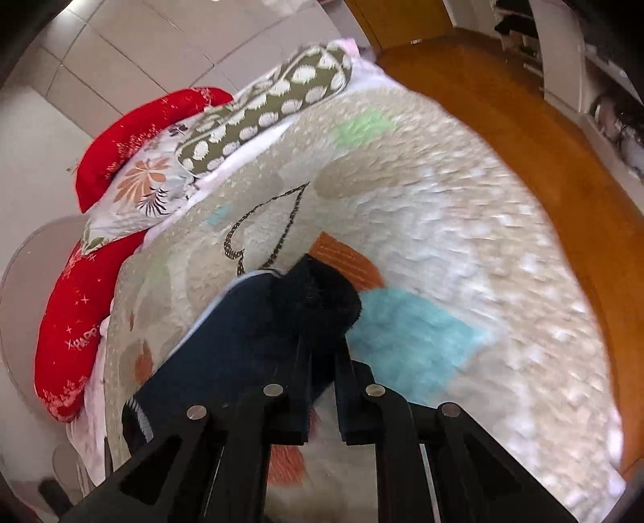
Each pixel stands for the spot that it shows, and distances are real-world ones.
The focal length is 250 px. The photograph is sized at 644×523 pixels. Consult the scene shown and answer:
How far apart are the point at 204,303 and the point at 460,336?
0.923ft

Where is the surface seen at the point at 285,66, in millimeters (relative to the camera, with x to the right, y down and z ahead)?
(-58, -385, 325)

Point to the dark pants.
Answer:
[242,342]

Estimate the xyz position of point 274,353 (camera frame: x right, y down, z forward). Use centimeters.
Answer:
(-3.0, 5.2, 16.2)

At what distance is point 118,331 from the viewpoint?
45.0 centimetres

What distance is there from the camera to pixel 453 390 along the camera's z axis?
0.125 meters

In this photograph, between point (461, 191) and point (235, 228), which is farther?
point (235, 228)

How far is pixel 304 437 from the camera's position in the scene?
64mm

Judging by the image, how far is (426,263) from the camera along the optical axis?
16.0 centimetres

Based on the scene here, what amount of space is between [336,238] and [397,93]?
27.8cm

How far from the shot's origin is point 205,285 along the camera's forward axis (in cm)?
30.1

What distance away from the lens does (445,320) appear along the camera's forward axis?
14.3cm

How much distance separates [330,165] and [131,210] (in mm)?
526

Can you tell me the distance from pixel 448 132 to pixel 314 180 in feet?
0.544

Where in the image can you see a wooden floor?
(523, 133)

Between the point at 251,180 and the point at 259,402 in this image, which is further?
the point at 251,180

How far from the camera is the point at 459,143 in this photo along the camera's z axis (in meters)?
0.200

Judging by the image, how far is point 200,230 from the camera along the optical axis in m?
0.369

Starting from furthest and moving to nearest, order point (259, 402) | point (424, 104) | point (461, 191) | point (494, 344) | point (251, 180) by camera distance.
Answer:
point (251, 180)
point (424, 104)
point (461, 191)
point (494, 344)
point (259, 402)
